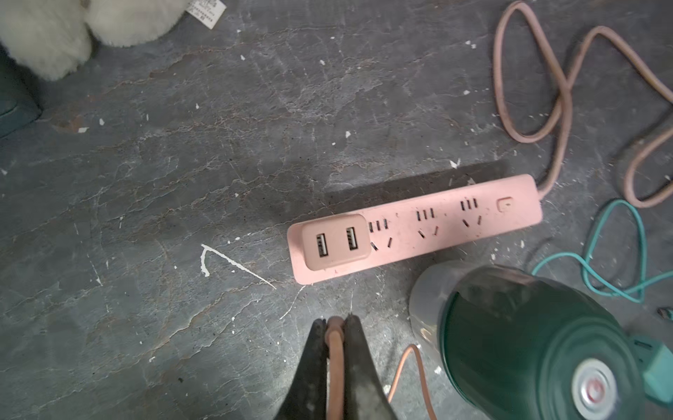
<question>position of the power strip wrt camera, x right, y down, z forward, units cm?</question>
<answer>[5.5, 2.2, 19.2]</answer>
<question>In cm, what is the displacement from the camera's optical center to the green grinder? Use the axes x right, y down, z forward.</question>
<answer>[9.3, 6.6, 11.2]</answer>
